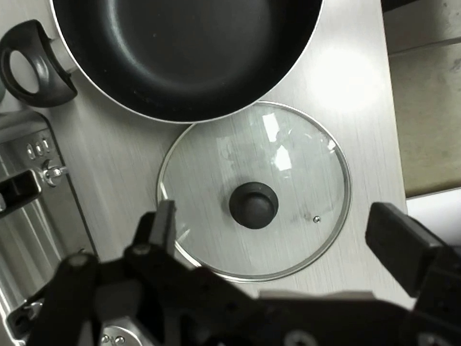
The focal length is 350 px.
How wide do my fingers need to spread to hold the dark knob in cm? 5.9 cm.
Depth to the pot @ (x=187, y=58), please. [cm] 43.6 cm.
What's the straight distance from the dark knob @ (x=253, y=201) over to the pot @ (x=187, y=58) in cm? 19.3 cm.
